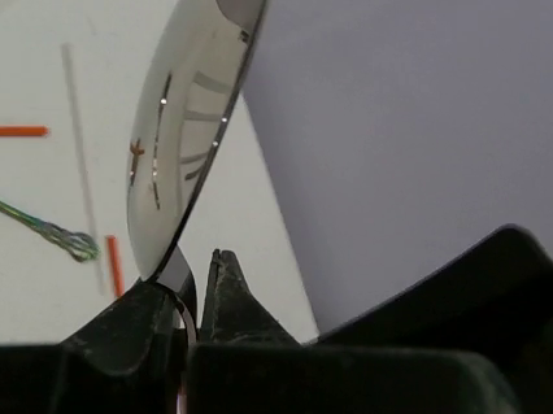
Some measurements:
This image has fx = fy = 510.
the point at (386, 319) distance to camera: 6.9 inches
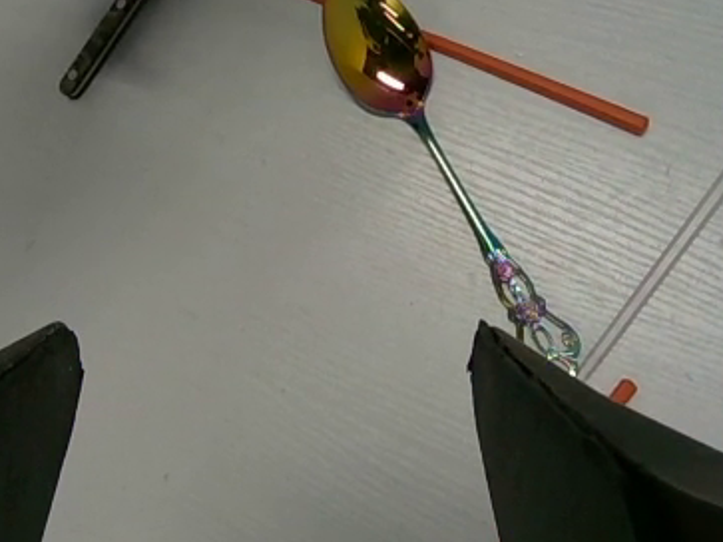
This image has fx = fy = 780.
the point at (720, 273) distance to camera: 12.8 inches
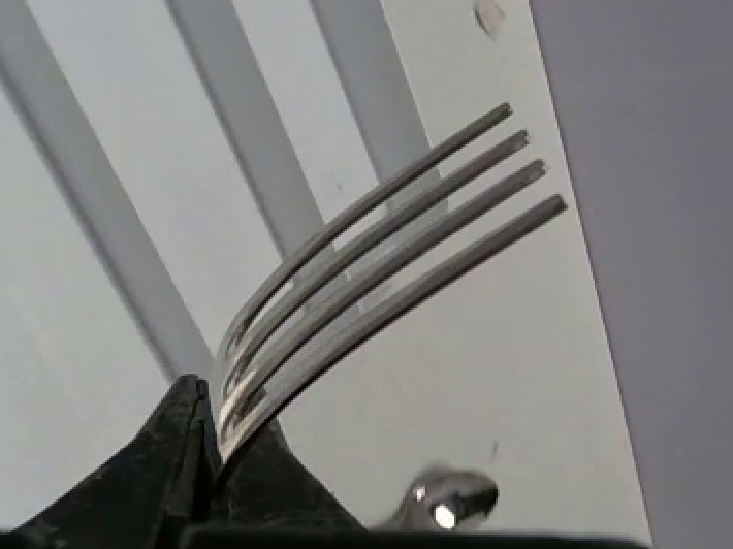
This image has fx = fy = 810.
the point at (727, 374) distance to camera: 24.1 inches
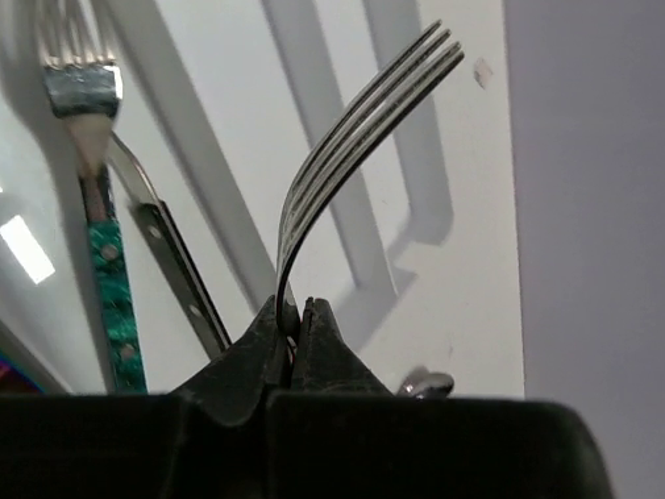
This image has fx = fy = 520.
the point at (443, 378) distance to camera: 18.4 inches
